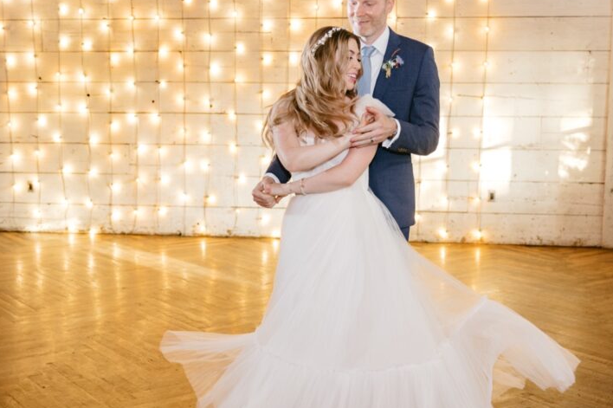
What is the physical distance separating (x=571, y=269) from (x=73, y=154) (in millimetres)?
4255

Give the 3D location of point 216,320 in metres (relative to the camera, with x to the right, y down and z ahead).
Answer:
(-0.47, 0.61, 3.55)

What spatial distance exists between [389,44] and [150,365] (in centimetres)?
168

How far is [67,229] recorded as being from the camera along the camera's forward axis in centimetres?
617

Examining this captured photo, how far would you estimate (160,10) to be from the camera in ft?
19.3

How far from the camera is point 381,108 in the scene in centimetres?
203

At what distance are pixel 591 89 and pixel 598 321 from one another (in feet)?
8.39

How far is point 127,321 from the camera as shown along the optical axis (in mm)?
3550

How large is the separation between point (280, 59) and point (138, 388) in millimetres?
3651

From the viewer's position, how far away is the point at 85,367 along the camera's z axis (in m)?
2.93

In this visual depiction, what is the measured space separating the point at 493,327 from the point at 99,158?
15.4 ft

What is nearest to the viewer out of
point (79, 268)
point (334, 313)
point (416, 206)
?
point (334, 313)

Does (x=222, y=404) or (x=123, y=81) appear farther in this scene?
(x=123, y=81)

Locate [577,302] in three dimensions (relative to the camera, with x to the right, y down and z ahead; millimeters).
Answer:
(1568, 570, 3844)

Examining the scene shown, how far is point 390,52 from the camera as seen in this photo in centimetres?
225

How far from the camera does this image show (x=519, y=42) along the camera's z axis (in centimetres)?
542

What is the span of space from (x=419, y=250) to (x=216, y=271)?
164 centimetres

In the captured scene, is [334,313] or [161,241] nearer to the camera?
[334,313]

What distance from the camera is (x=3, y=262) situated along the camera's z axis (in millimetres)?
4942

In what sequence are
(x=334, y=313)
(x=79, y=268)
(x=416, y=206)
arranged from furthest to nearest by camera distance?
(x=416, y=206)
(x=79, y=268)
(x=334, y=313)

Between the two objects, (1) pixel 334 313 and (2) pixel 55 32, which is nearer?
(1) pixel 334 313

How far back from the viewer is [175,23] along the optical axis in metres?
5.87

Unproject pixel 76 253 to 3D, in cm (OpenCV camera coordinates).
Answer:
(-175, 38, 528)
